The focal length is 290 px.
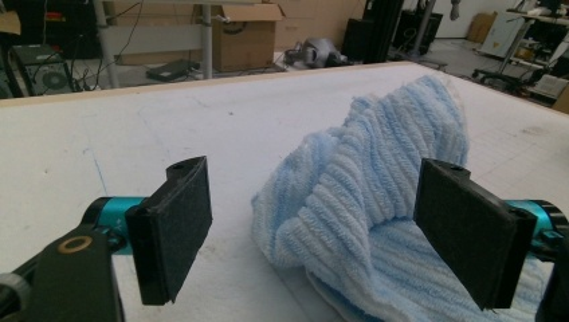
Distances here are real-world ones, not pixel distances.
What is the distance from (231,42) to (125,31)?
856mm

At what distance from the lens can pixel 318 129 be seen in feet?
1.10

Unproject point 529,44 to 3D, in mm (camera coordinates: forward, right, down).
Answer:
(3399, 2876, -1367)

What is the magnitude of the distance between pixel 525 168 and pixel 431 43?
13.451ft

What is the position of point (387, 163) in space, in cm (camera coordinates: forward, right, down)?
(15.5, 5.4, 0.1)

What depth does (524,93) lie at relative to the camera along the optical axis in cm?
287.9

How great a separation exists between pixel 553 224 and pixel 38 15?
2.55m

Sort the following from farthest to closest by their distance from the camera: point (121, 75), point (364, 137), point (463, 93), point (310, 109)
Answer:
point (121, 75) → point (463, 93) → point (310, 109) → point (364, 137)

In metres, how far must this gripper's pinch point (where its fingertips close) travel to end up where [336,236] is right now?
0.03

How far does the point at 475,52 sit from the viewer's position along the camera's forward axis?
3988 millimetres

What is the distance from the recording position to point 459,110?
166 mm

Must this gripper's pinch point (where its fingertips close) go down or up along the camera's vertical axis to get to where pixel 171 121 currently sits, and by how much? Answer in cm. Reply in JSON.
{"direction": "up", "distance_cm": 5.0}

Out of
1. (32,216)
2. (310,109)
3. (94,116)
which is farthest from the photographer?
(310,109)

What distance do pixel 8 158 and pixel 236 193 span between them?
0.18m

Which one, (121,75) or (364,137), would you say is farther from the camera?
(121,75)

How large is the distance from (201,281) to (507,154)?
0.37m

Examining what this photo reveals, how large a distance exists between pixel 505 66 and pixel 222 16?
3.23m

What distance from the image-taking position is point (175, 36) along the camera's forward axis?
1799 mm

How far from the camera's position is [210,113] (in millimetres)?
337

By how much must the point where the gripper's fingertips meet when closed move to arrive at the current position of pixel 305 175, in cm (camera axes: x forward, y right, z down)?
(4.6, 0.2, 0.0)

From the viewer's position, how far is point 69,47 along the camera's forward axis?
192.0cm

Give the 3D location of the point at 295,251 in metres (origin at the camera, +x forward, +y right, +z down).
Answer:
(0.134, 0.005, 0.041)

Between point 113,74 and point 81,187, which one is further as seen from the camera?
point 113,74

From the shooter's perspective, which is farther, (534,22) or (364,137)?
(534,22)

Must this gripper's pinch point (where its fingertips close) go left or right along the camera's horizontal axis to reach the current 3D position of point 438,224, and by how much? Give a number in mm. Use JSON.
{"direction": "right", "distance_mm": 37}

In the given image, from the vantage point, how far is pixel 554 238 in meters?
0.07

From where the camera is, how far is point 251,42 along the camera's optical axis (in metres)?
2.37
